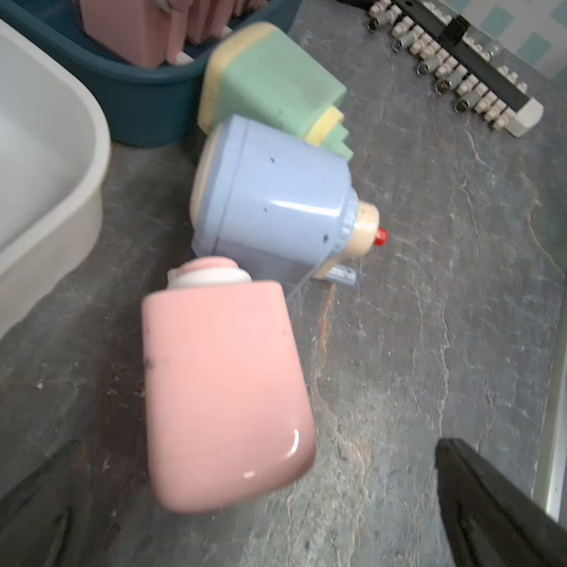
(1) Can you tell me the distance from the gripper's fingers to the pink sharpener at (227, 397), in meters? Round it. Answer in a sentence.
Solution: The straight-line distance between the gripper tips and the pink sharpener at (227, 397) is 0.02m.
